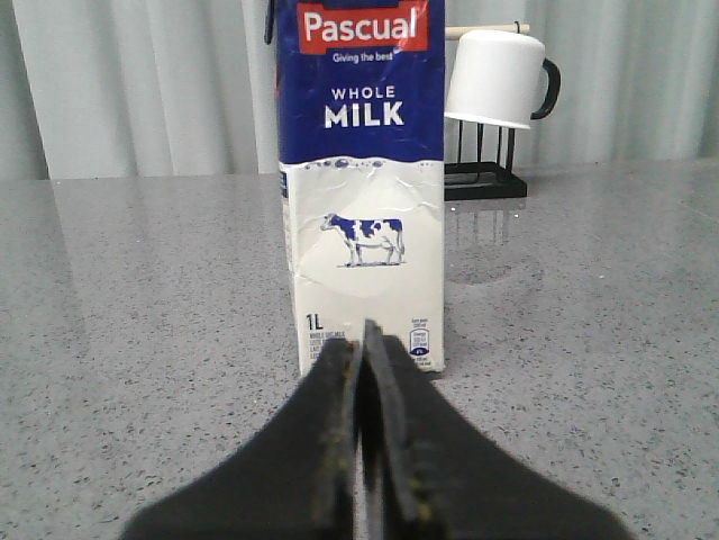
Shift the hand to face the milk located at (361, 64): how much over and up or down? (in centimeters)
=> right: 0.3cm / up: 6.2cm
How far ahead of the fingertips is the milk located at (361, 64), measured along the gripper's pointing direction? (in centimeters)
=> roughly 15.5cm
